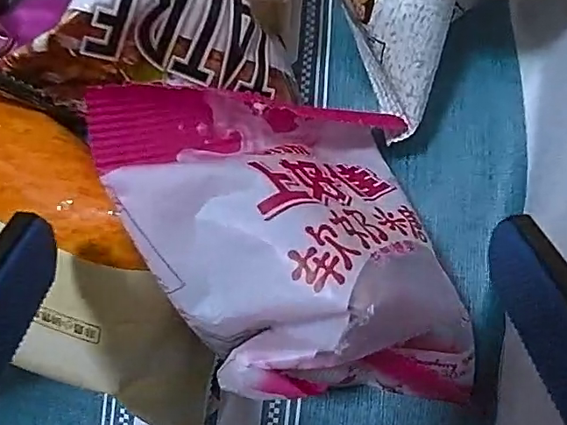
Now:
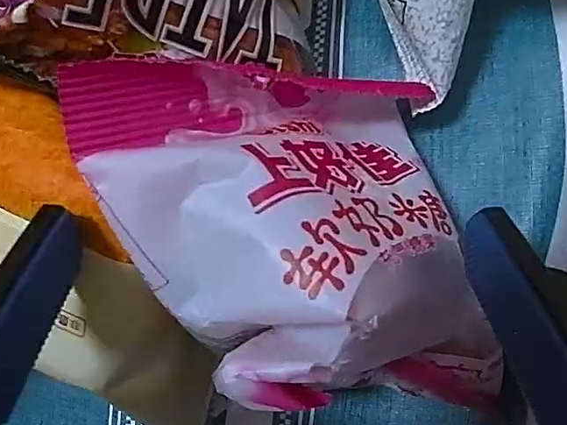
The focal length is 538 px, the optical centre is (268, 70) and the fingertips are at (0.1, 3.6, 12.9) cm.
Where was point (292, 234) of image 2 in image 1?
[298, 237]
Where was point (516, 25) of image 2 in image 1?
[484, 64]
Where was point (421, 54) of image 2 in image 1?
[396, 90]
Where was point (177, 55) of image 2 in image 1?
[183, 84]
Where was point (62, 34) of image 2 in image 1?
[79, 63]
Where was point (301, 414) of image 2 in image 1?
[289, 412]
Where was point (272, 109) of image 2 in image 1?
[267, 133]
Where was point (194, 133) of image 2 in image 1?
[202, 153]
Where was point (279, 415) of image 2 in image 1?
[271, 411]
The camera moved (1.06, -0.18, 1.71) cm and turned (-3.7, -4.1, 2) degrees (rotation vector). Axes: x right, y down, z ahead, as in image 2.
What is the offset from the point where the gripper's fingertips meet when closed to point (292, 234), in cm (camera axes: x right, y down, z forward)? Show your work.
In image 1: (298, 237)
Lens distortion: small
Corrected for the turn = (298, 237) rotated by (3.7, 4.1, -2) degrees = (341, 199)
Shift in x = 341 - 292 = 49 px
Pixels from centre = 341 - 268 = 73 px
Depth = (focal length * move right - pixels from centre * move ahead) / shift = (538 * 1.06 - 73 * 1.71) / 49 = (570.28 - 124.83) / 49 = 445.45 / 49 = 9.1 cm
Right of the camera = (x - centre x) * depth / focal length = (292 - 268) * 9.1 / 538 = 0.4 cm
Down from the camera = (y - centre y) * depth / focal length = (234 - 70) * 9.1 / 538 = 2.8 cm
Offset = (right, down, depth) - fingertips = (0.4, 2.8, 9.1) - (0.1, 3.6, 12.9) = (0.3, -0.8, -3.8) cm
Is that point where the fingertips would close? maybe
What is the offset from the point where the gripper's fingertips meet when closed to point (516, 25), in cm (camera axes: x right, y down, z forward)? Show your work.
In image 1: (484, 64)
Lens distortion: too large to triangulate
Estimated depth ~ 16.0 cm
Right of the camera ~ 8.0 cm
Down from the camera ~ -1.5 cm
Offset = (right, down, depth) - fingertips = (8.0, -1.5, 16.0) - (0.1, 3.6, 12.9) = (7.9, -5.1, 3.1) cm
Is that point where the fingertips would close? no
